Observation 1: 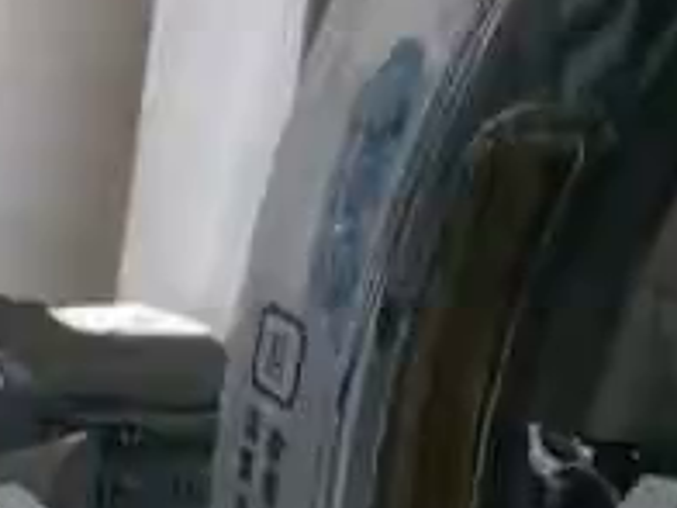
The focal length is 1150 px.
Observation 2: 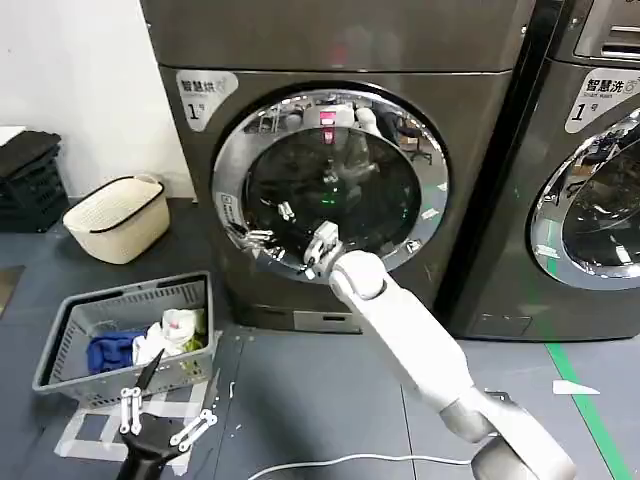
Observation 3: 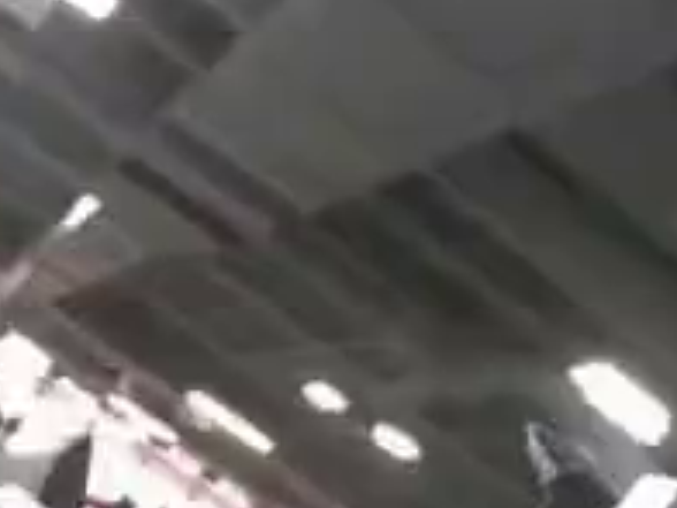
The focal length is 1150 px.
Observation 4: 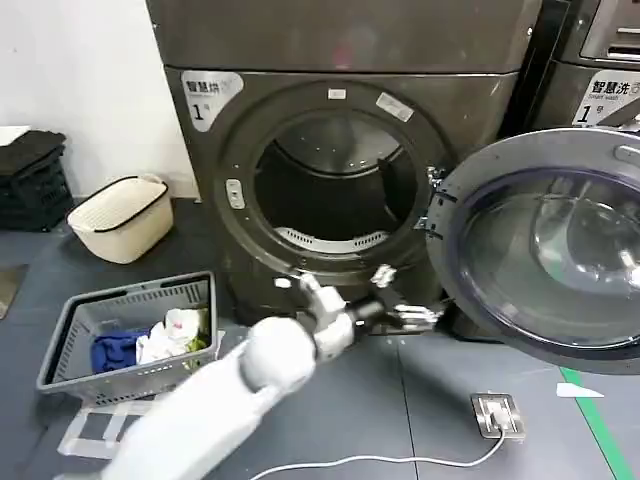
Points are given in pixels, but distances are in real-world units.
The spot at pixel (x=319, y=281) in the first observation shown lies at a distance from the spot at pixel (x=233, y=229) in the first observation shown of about 162 centimeters.
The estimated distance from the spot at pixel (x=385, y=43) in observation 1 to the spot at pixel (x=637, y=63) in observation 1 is 6 centimeters.
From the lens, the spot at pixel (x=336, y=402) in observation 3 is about 893 centimeters away.
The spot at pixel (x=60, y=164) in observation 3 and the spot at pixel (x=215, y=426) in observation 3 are 231 centimeters apart.
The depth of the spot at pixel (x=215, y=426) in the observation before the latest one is 842 centimeters.
